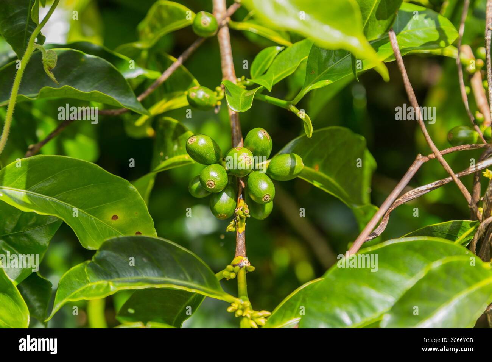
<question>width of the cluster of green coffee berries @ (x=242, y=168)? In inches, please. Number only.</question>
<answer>1.8</answer>
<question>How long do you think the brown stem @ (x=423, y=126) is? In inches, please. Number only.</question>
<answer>3.6</answer>
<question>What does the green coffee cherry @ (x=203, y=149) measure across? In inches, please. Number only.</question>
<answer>0.5</answer>
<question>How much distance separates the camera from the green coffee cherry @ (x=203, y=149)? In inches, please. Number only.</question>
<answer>9.9</answer>
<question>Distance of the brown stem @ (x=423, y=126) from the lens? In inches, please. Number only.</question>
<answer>10.0</answer>
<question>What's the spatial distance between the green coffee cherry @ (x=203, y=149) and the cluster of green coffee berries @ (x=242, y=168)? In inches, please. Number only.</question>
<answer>0.8</answer>
